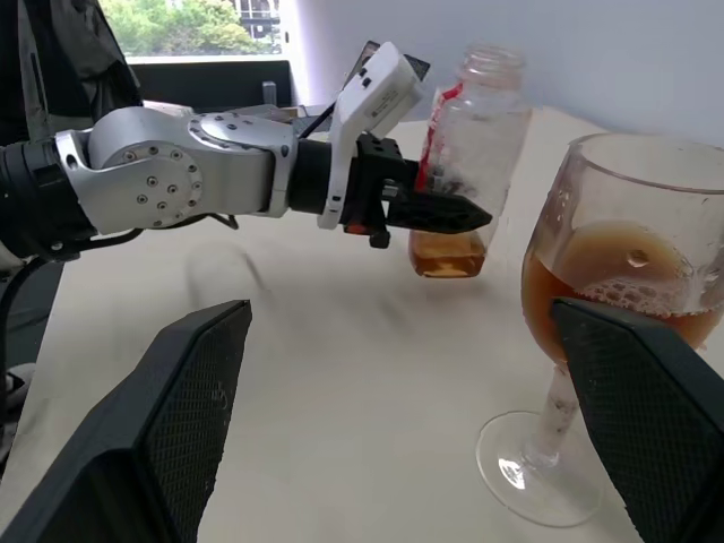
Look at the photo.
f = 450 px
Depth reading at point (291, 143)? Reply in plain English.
The range from the camera to point (291, 143) is 25.9 cm.
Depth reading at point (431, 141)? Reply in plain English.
The range from the camera to point (431, 141) is 28.5 cm.
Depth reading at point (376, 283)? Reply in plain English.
The range from the camera to point (376, 283) is 33.5 cm.
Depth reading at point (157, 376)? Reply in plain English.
The range from the camera to point (157, 376) is 6.6 cm.
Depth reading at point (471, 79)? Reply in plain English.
The range from the camera to point (471, 79) is 26.0 cm.
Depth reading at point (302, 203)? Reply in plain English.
The range from the camera to point (302, 203) is 27.7 cm.
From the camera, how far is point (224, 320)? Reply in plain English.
From the lens, point (224, 320) is about 8.8 cm away.
